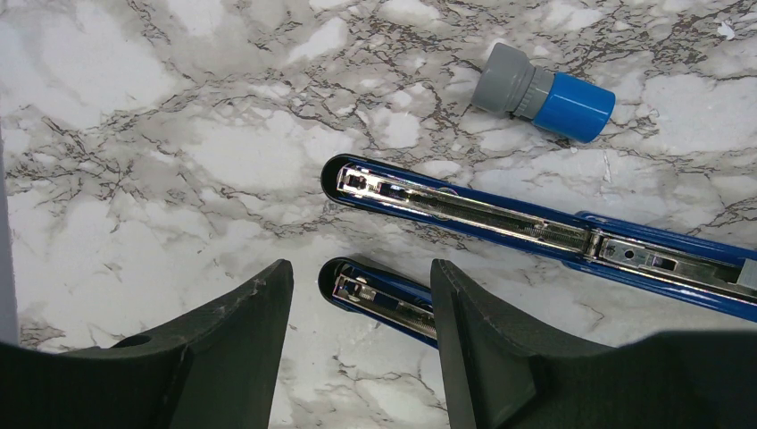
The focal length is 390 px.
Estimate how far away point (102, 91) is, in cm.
26.0
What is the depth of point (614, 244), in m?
0.186
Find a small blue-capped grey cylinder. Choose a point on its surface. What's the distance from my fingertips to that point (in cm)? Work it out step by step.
Where the fingertips would meet: at (363, 268), depth ≈ 14.9 cm
Small blue-capped grey cylinder: at (547, 97), depth ≈ 18.6 cm
Ahead = object depth − fingertip depth = 18.6 − 14.9 = 3.7 cm
Right of the fingertips ≈ 8.7 cm
Down from the fingertips ≈ -7.7 cm
Straight-line distance = √(ahead² + right² + down²) = √(3.7² + 8.7² + (-7.7)²) = 12.2 cm
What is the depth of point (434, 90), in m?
0.222
